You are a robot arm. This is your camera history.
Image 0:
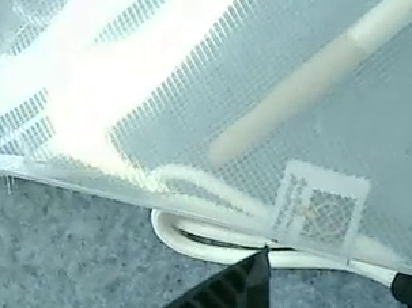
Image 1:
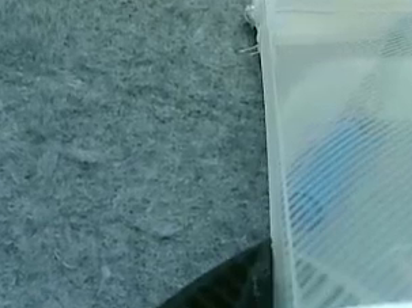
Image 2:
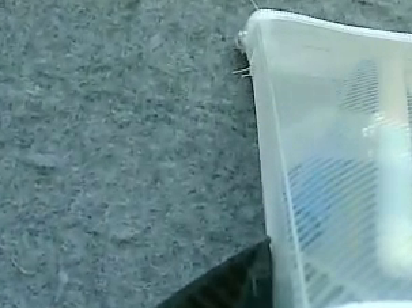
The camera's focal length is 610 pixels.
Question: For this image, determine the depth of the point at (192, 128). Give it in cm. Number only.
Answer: 27.9

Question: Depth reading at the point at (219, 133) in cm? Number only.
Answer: 27.8

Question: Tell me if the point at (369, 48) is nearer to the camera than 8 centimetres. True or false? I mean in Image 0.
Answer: False

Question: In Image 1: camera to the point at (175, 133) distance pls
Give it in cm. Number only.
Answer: 27.4

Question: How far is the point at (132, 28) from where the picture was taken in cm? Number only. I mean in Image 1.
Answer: 27.4

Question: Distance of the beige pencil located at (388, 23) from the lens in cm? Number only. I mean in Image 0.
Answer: 17.9

